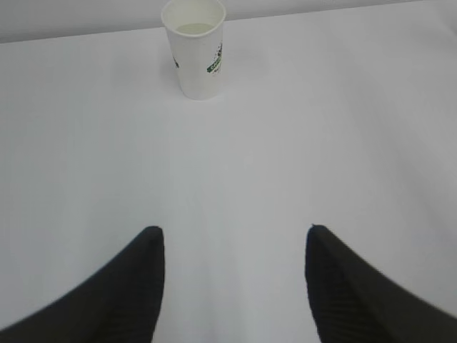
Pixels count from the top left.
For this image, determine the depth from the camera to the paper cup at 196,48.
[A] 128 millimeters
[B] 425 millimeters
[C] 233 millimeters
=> [B]
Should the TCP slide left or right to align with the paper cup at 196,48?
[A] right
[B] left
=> [B]
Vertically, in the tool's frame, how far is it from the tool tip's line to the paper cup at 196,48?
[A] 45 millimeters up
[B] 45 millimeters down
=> [A]
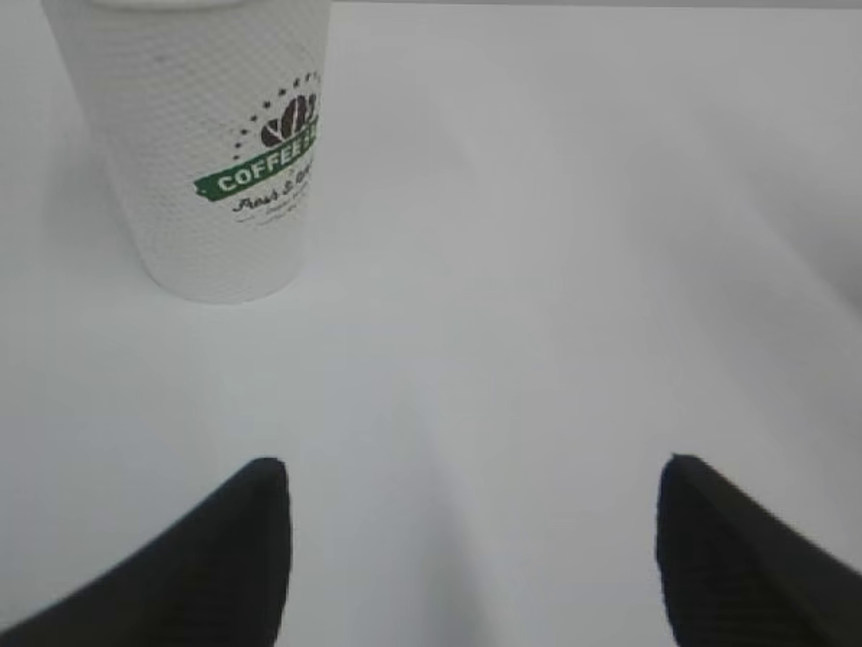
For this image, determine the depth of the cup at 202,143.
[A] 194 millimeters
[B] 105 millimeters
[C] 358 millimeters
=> [A]
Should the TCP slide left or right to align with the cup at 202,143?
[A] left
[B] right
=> [A]
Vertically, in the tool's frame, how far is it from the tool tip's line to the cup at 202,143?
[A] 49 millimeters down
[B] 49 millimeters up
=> [B]
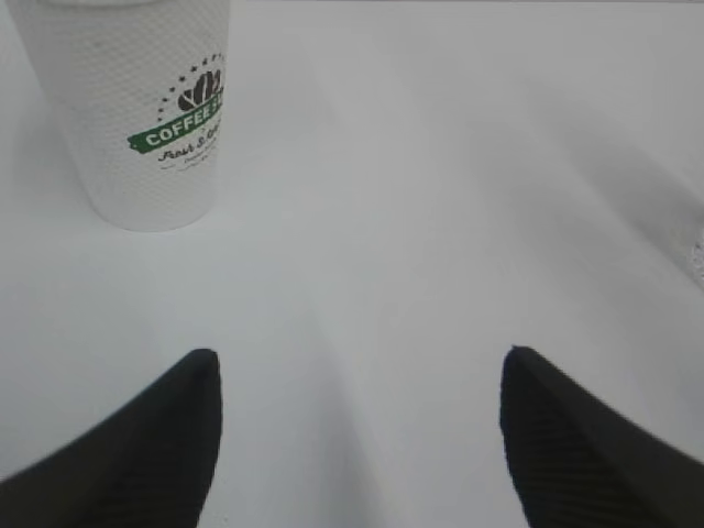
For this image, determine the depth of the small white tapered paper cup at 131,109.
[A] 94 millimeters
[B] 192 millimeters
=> [B]
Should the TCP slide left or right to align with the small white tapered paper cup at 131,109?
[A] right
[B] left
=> [B]
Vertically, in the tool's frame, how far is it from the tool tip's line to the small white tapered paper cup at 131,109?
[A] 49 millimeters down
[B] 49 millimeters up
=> [B]
